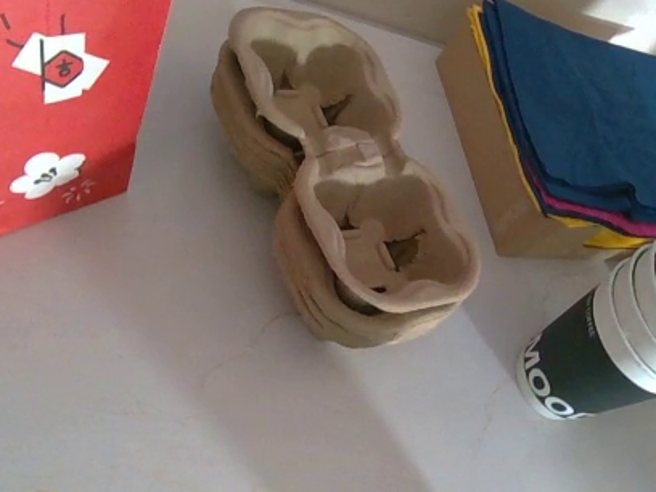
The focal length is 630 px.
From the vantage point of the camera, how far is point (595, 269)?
52.6 cm

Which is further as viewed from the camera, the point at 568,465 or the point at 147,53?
the point at 568,465

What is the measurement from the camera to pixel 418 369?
41.0cm

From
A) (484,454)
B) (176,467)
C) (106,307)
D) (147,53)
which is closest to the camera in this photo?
(147,53)

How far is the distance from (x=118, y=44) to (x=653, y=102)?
48.5 centimetres

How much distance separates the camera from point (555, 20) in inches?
24.29

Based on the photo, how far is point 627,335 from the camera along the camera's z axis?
338 mm

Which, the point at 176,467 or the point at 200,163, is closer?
the point at 176,467

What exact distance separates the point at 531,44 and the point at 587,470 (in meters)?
0.342

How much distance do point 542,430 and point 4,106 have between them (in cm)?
36.7

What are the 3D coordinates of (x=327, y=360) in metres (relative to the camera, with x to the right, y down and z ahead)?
(0.000, 0.071, 0.389)

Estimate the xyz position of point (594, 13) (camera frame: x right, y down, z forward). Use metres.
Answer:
(0.261, -0.228, 0.613)

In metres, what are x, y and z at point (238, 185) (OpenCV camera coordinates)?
(-0.058, -0.039, 0.431)

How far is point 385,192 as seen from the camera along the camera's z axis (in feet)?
1.268

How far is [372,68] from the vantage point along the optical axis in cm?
42.1

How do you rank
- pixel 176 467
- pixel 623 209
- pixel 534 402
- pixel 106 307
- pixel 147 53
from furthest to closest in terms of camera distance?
pixel 623 209 > pixel 534 402 > pixel 106 307 > pixel 176 467 > pixel 147 53

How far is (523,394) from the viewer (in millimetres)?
429

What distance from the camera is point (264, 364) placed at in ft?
1.222

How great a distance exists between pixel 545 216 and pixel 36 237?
1.072 ft

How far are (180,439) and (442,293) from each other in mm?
159

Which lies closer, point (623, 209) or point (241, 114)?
point (241, 114)

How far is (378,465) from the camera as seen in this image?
0.365 m

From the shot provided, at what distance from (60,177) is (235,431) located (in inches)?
6.27
